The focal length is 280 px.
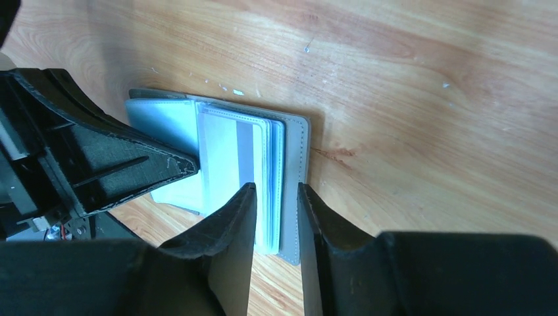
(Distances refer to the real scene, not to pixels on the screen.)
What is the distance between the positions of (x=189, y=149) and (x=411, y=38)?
0.518ft

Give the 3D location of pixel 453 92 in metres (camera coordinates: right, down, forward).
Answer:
(0.078, -0.028, 0.123)

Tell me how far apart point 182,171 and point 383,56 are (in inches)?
5.97

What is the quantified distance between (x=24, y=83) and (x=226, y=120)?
11.8 centimetres

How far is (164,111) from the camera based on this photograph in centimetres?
20.5

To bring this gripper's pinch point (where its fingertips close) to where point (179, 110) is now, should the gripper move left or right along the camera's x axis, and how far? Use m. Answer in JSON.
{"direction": "left", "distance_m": 0.063}

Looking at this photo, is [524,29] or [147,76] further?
[147,76]

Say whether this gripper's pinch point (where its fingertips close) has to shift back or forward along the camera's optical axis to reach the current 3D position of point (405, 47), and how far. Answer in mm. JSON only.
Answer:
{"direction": "back", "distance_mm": 23}

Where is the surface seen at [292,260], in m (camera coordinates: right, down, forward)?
(0.012, 0.074, 0.202)

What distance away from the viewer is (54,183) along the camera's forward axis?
0.588 ft

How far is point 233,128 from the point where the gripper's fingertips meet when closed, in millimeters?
49

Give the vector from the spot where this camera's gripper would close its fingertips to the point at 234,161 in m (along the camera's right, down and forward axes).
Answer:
(-0.021, -0.015, 0.036)

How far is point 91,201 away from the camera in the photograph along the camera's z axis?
19.3 centimetres

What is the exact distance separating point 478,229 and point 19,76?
262mm

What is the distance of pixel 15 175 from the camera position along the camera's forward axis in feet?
0.54

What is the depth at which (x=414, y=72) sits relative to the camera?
0.13 meters

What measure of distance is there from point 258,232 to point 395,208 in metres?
0.09

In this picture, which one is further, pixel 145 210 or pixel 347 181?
pixel 145 210

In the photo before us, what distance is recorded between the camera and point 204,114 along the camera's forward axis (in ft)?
0.61

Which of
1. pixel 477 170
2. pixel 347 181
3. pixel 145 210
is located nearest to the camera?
pixel 477 170

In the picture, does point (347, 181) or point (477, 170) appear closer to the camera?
point (477, 170)

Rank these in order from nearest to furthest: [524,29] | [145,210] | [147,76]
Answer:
1. [524,29]
2. [147,76]
3. [145,210]

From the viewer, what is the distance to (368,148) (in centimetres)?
15.1

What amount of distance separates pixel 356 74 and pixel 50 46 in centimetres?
30.4

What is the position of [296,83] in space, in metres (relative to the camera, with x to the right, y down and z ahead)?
(0.011, -0.041, 0.159)

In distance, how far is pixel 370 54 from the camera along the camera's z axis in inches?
5.30

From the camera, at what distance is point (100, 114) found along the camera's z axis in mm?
203
